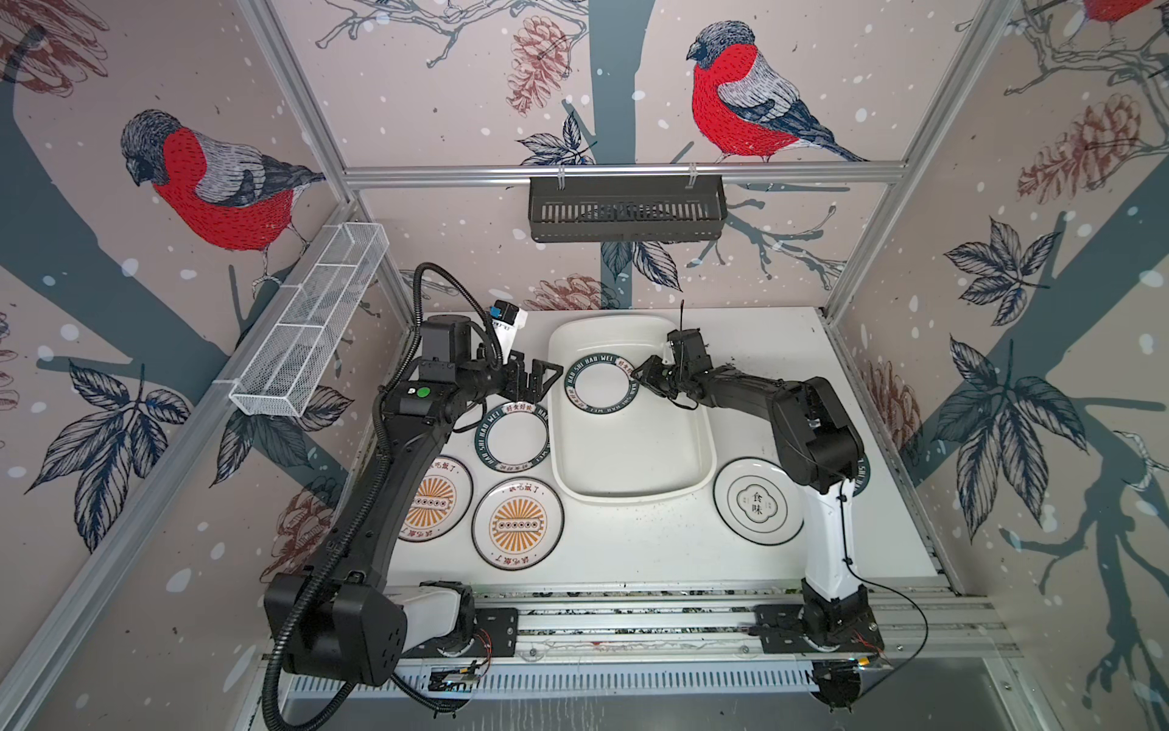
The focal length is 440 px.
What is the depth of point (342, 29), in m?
0.771
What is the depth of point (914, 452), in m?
0.955
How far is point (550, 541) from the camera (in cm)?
83.6
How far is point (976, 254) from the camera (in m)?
0.764
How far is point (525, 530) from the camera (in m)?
0.856
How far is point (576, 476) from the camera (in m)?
0.926
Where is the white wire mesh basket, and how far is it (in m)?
(284, 373), 0.718 m
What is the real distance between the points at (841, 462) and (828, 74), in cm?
72.6
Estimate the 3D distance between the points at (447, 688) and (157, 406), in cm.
60.2
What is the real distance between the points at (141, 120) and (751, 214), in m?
1.063
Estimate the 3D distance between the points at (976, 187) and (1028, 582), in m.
0.650
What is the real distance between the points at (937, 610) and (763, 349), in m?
0.634
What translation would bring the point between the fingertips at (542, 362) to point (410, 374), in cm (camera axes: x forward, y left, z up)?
-18.1, 15.4, -1.1
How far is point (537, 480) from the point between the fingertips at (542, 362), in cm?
28.8
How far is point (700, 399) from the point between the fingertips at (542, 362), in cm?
29.8
